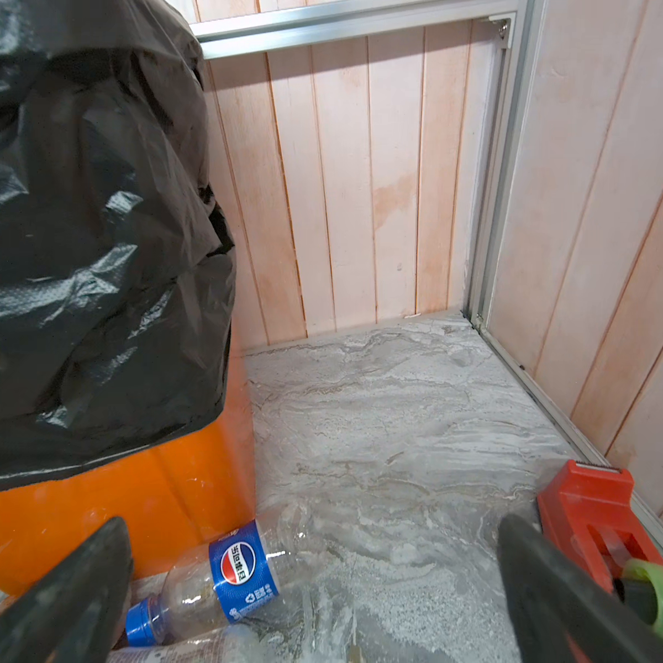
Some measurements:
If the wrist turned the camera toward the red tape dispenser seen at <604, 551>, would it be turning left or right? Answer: Right.
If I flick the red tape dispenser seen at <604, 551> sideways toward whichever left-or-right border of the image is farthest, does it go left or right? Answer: Left.
